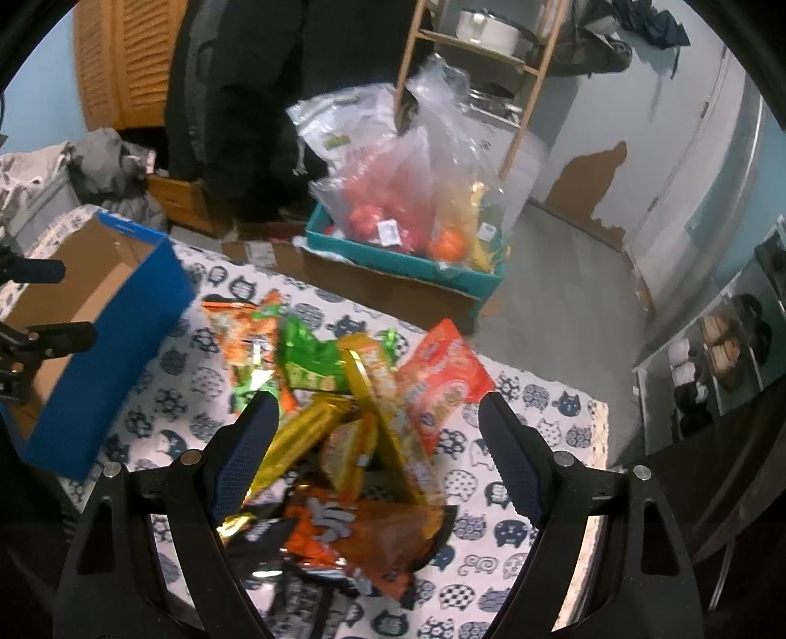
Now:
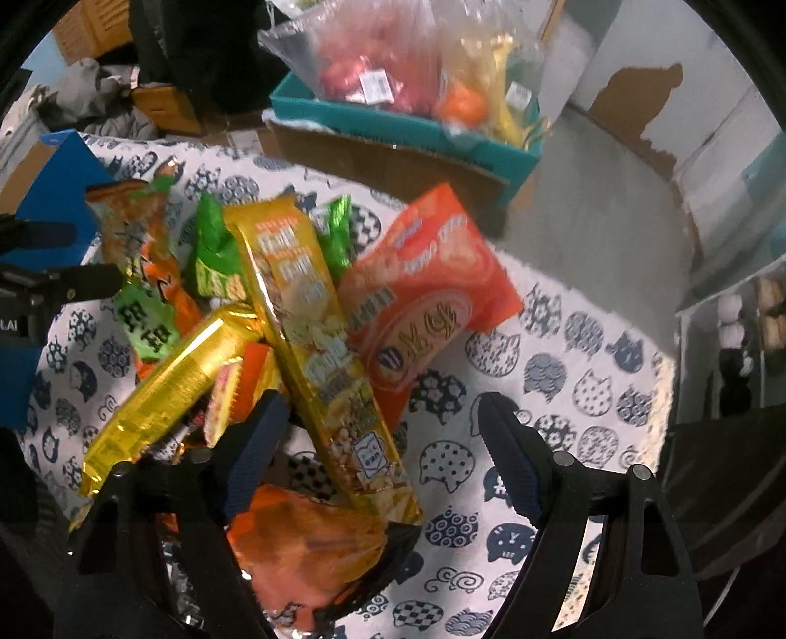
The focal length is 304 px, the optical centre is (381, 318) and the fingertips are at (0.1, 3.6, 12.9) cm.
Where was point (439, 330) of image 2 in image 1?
[452, 402]
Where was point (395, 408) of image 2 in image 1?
[431, 447]
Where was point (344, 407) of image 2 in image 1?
[409, 444]
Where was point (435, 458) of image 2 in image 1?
[452, 481]
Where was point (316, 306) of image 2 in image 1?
[392, 393]
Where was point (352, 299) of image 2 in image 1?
[403, 388]
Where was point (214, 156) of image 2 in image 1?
[282, 283]
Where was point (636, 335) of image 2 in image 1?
[573, 392]
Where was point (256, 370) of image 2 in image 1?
[366, 428]
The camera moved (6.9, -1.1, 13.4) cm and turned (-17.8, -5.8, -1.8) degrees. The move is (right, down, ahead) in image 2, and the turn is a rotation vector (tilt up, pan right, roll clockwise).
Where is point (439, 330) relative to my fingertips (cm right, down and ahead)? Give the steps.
In image 1: (452, 402)
Lens distortion: too large to triangulate
Estimated depth ~ 16.5 cm
Right of the camera = (x - centre x) * depth / focal length = (439 - 381) * 16.5 / 304 = 3.1 cm
Down from the camera = (y - centre y) * depth / focal length = (330 - 318) * 16.5 / 304 = 0.7 cm
From the fingertips = (right, down, depth) - fingertips = (3.1, 0.7, 16.5) - (0.1, 3.6, 12.9) = (3.0, -2.9, 3.6) cm
Would the fingertips close on that exact spot? no
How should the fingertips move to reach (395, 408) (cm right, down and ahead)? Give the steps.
In image 1: (431, 447)
Lens distortion: small
Without the rotation = (431, 447) rotated by (17.8, 5.8, 1.8) degrees = (456, 349)
Disparity in x = 456 - 395 = 61 px
Pixels from centre = 456 - 381 = 75 px
Depth = (focal length * move right - pixels from centre * move ahead) / disparity = (304 * 6.9 - 75 * 13.4) / 61 = (2097.6 - 1005) / 61 = 1092.6 / 61 = 17.9 cm
Right of the camera ~ 0.9 cm
Down from the camera ~ 5.5 cm
From the fingertips = (right, down, depth) - fingertips = (0.9, 5.5, 17.9) - (0.1, 3.6, 12.9) = (0.8, 1.9, 5.0) cm
Would the fingertips close on that exact spot? no
